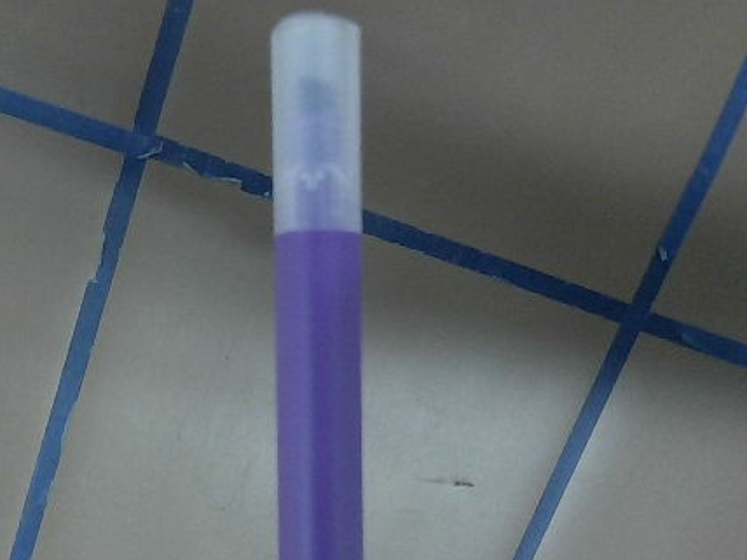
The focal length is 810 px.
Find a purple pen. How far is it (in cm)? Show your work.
Location: (316, 89)
Endpoints: (278, 398), (360, 397)
Apparent span = sqrt((360 - 278)**2 + (398 - 397)**2) = 82 px
Real span ~ 1.5 cm
Distance = focal length * real span / apparent span = 810 * 1.5 / 82 = 14.8 cm
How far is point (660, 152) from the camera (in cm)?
35.6
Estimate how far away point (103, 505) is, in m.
0.39
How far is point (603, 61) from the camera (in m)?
0.34
